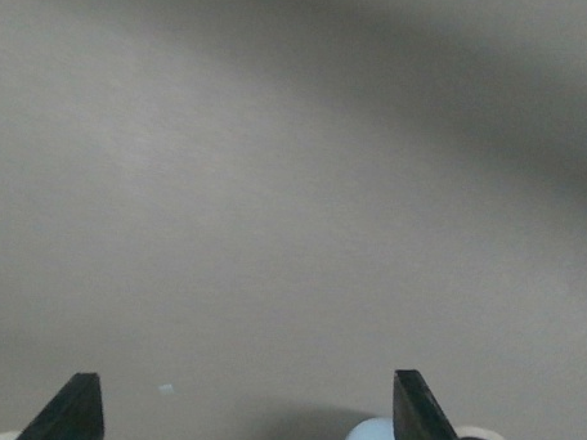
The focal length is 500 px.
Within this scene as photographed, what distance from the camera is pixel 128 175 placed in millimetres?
418

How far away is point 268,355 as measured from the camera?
405mm

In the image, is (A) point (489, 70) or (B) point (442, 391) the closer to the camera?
(B) point (442, 391)

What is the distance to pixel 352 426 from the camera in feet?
1.315

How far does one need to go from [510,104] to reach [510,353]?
209 millimetres

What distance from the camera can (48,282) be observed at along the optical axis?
0.407m

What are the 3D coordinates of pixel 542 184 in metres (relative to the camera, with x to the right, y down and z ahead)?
(0.210, -0.030, 0.424)

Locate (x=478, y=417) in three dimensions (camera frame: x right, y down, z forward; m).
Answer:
(0.148, 0.159, 0.403)

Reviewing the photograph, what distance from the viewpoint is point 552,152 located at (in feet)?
1.402

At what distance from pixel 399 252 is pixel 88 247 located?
0.259m

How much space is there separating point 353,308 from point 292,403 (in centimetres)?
9.0

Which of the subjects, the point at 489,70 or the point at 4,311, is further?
the point at 489,70

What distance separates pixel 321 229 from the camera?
0.417 metres

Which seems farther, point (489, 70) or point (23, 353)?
point (489, 70)

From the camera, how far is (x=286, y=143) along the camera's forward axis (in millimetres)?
424

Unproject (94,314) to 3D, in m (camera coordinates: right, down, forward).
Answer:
(-0.164, 0.078, 0.405)

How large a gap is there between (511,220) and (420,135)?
104 mm

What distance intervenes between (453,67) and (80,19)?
0.330 m

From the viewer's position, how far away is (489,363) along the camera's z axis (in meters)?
0.408

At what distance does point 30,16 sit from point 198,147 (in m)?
0.194

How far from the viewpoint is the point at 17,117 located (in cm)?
42.1
